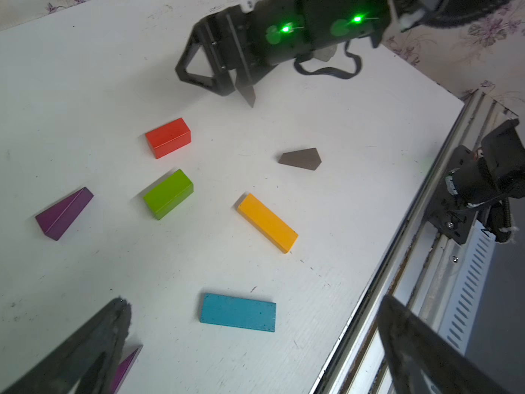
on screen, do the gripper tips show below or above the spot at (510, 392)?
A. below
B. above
B. above
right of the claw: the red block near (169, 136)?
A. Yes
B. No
B. No
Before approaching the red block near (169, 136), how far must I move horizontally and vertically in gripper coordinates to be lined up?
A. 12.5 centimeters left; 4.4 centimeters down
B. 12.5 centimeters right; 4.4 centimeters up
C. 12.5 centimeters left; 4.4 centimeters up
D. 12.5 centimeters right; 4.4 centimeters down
A. 12.5 centimeters left; 4.4 centimeters down
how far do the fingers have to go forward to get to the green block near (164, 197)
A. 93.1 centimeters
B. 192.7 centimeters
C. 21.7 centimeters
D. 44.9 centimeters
C. 21.7 centimeters
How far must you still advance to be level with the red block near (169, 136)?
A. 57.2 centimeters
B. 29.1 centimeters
B. 29.1 centimeters
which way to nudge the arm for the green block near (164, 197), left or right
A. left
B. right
A. left
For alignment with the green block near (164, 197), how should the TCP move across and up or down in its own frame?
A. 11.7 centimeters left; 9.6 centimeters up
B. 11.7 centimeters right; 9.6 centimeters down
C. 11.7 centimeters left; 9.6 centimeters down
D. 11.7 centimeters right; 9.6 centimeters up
C. 11.7 centimeters left; 9.6 centimeters down
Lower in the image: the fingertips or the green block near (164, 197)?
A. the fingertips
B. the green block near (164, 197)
A. the fingertips
